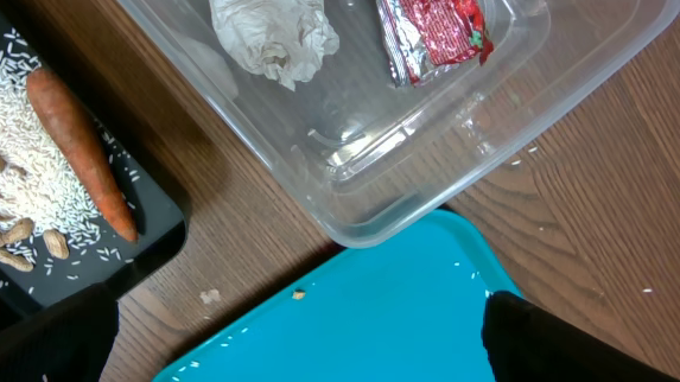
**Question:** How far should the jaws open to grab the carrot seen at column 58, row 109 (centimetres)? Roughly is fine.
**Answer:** About 2 cm, judging by the image.

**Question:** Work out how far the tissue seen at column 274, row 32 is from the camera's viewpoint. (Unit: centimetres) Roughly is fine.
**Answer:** Somewhere near 21 cm.

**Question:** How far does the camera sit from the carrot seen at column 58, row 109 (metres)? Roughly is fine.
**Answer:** 0.23 m from the camera.

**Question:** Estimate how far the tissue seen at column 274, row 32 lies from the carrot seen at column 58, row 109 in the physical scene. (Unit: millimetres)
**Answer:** Somewhere around 141 mm.

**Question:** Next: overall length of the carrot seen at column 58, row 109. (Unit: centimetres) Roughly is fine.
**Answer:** 12 cm end to end.

